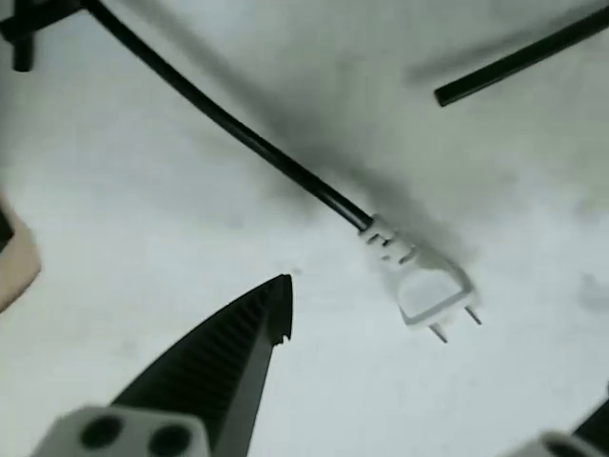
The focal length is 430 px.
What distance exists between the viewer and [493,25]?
113 millimetres

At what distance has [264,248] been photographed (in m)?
0.145

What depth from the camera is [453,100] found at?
0.369 feet

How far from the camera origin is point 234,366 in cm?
9.4

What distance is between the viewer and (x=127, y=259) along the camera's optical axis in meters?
0.149

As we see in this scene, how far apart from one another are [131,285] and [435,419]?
0.133 meters

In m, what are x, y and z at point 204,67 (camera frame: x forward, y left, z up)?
(0.119, 0.026, 0.043)

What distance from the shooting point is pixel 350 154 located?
0.425 ft

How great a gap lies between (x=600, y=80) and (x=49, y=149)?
6.27 inches

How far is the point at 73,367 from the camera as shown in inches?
6.85

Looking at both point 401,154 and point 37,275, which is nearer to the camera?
point 401,154

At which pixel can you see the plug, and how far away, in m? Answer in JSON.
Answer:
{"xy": [424, 288], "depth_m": 0.151}

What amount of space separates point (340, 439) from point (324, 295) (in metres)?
0.076

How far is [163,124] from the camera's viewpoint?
0.127 meters

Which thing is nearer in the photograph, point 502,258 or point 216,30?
point 216,30

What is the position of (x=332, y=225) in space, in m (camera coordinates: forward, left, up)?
(0.141, -0.011, -0.001)

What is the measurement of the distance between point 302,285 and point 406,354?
0.166ft

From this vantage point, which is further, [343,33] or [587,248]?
[587,248]
